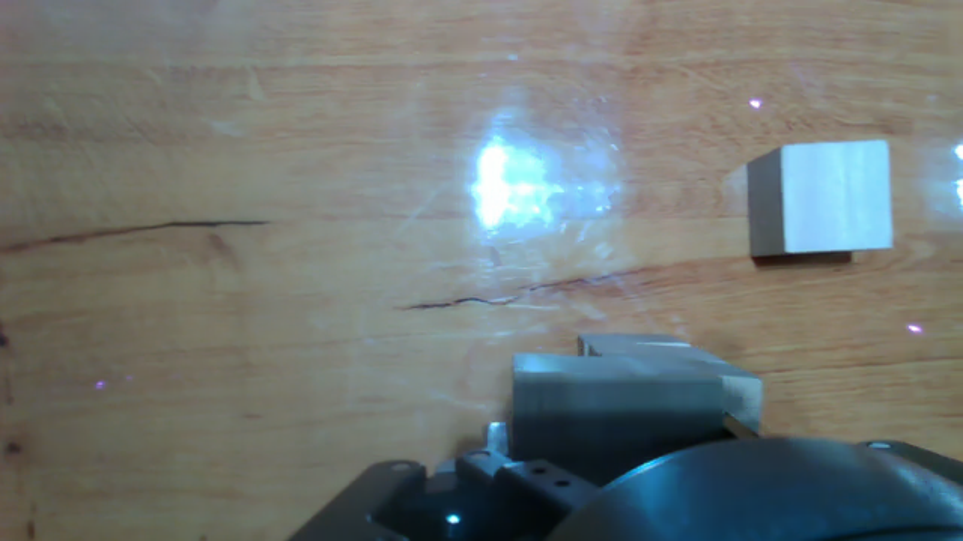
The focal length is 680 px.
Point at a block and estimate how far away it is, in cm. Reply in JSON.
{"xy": [820, 205], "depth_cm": 37.7}
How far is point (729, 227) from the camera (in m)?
0.437
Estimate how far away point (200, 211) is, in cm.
45.2
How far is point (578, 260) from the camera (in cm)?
44.1
